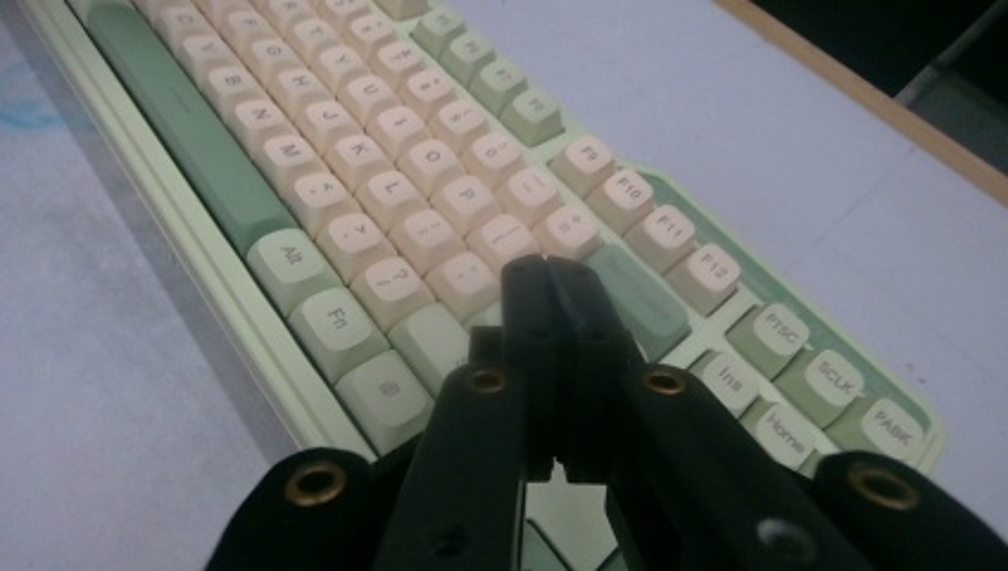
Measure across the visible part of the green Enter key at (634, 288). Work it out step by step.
True size: about 3.6 cm
Endpoints: (605, 246), (675, 345)
Size in pixels = sqrt((675 - 605)^2 + (345 - 246)^2) = 121 px
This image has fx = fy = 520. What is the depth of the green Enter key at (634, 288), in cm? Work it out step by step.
Depth = focal length * true size / size in pixels = 520 * 3.6 / 121 = 15.5 cm
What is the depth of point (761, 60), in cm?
34.2
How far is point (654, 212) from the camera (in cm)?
16.9
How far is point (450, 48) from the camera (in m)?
0.200
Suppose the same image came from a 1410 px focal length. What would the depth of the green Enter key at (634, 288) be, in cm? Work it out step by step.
Depth = focal length * true size / size in pixels = 1410 * 3.6 / 121 = 42.0 cm
